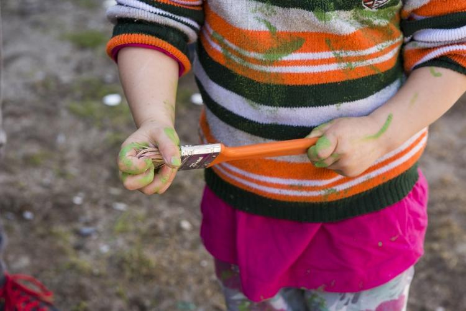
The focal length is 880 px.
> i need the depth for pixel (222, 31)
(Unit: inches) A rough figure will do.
Depth: 38 in.
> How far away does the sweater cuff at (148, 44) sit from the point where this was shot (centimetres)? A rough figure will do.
That's 95 cm.
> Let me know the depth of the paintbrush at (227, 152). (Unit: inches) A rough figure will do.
36 in from the camera.
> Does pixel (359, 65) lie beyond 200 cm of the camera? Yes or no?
no
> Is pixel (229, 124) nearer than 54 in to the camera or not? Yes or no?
yes
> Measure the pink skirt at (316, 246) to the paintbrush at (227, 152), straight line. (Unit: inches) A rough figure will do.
Straight line: 8 in.
